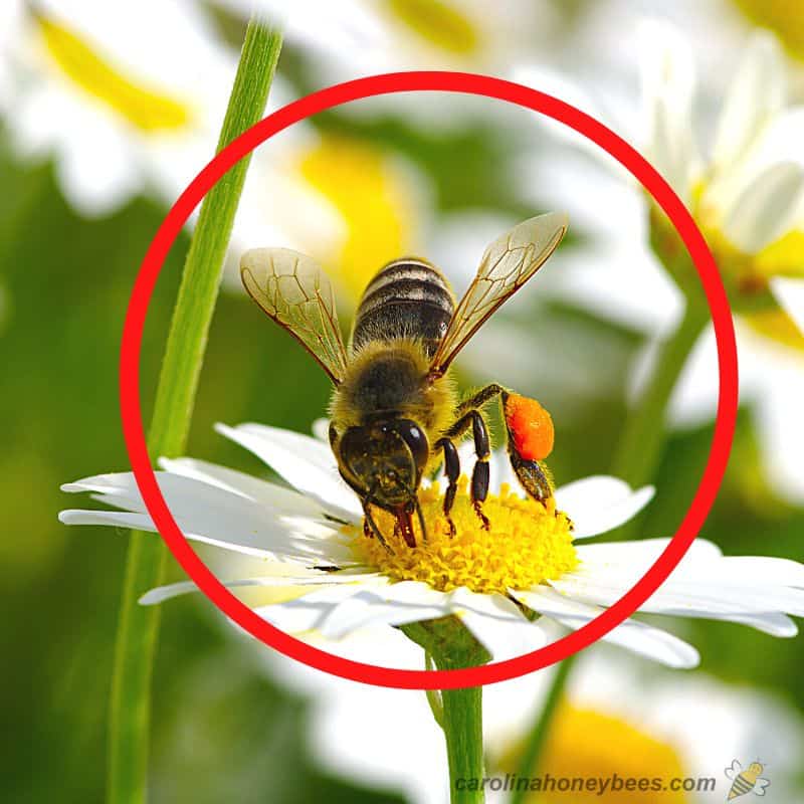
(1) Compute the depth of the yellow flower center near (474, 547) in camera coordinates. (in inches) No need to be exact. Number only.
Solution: 3
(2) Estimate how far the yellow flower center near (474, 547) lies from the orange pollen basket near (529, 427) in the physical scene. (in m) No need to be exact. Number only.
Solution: 0.01
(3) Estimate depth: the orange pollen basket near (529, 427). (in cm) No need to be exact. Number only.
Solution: 10
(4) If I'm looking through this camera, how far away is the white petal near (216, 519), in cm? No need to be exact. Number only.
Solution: 8
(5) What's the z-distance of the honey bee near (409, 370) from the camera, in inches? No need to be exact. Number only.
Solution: 4
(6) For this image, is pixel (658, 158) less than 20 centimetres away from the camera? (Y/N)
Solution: Y
